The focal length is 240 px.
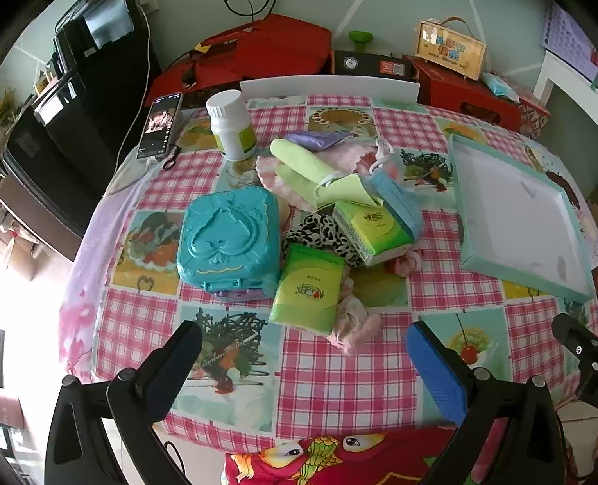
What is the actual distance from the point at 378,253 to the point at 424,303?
0.280ft

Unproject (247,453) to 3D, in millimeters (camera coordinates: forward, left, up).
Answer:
(151, 48, -190)

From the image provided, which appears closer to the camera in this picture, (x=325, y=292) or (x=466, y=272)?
(x=325, y=292)

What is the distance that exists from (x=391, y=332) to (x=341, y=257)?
3.48 inches

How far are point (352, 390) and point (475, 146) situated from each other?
39.8 centimetres

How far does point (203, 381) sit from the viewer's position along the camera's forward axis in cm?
18.8

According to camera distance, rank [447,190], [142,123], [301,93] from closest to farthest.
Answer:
1. [447,190]
2. [301,93]
3. [142,123]

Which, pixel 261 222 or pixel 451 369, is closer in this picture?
pixel 451 369

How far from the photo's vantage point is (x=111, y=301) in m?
0.235

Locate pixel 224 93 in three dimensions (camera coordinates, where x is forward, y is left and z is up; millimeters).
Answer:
(270, 102, 203)

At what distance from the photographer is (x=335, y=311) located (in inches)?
6.92

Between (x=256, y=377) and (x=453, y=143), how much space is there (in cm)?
42.4

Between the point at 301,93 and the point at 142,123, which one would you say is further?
the point at 142,123

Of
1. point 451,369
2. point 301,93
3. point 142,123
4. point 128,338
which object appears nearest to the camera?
point 451,369

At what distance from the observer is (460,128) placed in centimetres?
35.7

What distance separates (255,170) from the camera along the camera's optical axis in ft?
1.080

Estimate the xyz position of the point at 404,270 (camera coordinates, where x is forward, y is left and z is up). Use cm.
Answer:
(21.3, -10.1, -2.7)

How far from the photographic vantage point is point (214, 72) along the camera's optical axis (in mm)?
466

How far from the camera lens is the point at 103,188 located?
2.068ft

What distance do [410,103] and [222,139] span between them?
0.378 m

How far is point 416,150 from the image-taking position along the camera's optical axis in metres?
0.324

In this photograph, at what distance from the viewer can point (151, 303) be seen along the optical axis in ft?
0.767

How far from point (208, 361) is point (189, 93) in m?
0.605
